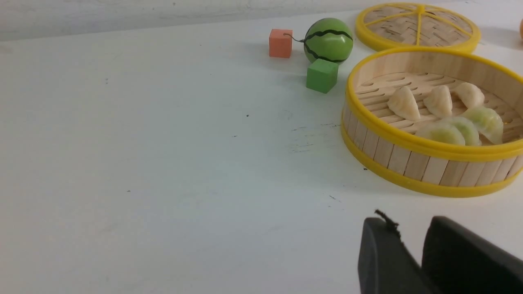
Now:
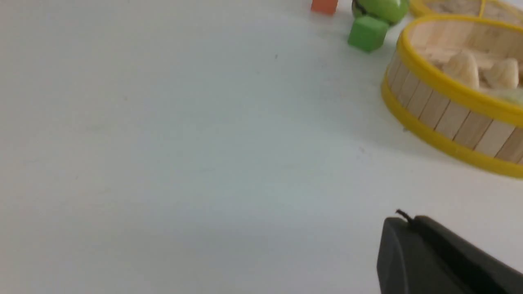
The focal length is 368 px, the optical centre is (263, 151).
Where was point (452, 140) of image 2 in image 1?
[403, 175]
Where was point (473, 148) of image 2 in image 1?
[420, 180]
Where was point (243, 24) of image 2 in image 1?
[211, 85]
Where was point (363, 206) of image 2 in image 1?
[337, 252]
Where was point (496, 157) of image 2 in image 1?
[440, 184]
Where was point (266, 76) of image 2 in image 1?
[240, 137]
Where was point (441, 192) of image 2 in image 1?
[399, 224]
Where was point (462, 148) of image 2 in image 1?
[412, 179]
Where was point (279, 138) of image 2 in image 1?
[260, 200]
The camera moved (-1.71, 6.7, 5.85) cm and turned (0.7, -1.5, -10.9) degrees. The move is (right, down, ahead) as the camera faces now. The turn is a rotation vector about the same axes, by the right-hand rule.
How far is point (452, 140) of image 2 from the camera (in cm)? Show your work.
In image 1: (403, 175)
Lens distortion: small
Without the rotation = (403, 175) rotated by (-0.7, 1.5, 10.9) degrees = (407, 207)
Shift in y = 207 - 140 = 67 px
Pixels from centre = 207 - 151 = 56 px
Depth = (focal length · move down - pixels from centre · move ahead) / shift = (368 · 6.7 - 56 · 5.85) / 67 = (2465.6 - 327.6) / 67 = 2138 / 67 = 31.9 cm
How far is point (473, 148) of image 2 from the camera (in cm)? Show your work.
In image 1: (420, 180)
Lens distortion: small
Without the rotation = (420, 180) rotated by (-0.7, 1.5, 10.9) degrees = (423, 215)
Shift in y = 215 - 148 = 67 px
Pixels from centre = 215 - 151 = 64 px
Depth = (focal length · move down - pixels from centre · move ahead) / shift = (368 · 6.7 - 64 · 5.85) / 67 = (2465.6 - 374.4) / 67 = 2091.2 / 67 = 31.2 cm
